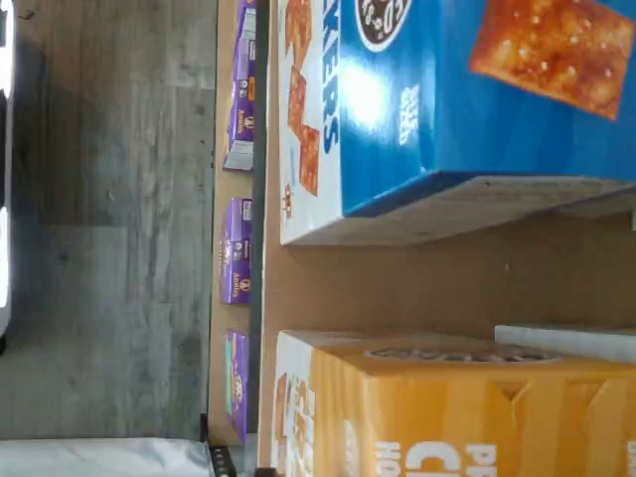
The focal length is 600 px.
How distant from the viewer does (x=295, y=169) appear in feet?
0.92

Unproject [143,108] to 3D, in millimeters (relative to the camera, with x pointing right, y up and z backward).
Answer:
(-313, 240, -1029)

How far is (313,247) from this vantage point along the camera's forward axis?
334mm

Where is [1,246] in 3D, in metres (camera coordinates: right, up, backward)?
(-0.351, 0.003, -0.652)

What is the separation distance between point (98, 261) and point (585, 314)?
2.688 ft

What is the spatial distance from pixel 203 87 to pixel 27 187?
0.33 metres

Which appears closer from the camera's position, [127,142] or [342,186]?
[342,186]

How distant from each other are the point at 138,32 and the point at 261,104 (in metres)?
0.77

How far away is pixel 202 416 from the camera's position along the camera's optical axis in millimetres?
1005

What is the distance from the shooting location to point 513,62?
0.414ft

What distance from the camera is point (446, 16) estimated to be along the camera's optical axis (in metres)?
0.13

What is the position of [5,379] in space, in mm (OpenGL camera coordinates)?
(-503, -203, -945)

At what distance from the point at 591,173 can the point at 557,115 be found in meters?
0.01

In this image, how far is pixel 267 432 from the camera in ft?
1.03

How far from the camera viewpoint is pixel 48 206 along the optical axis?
0.98m

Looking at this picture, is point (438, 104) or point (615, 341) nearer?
point (438, 104)

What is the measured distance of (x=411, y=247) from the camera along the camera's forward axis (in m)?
0.35

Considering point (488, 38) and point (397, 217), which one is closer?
point (488, 38)

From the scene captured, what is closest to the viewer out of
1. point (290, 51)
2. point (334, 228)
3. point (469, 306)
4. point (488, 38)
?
point (488, 38)

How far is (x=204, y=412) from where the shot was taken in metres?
1.01

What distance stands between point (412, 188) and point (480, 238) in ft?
0.74

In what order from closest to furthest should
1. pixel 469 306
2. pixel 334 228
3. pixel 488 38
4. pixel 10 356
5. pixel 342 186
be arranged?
pixel 488 38 < pixel 342 186 < pixel 334 228 < pixel 469 306 < pixel 10 356

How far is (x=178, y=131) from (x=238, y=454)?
1.794 ft
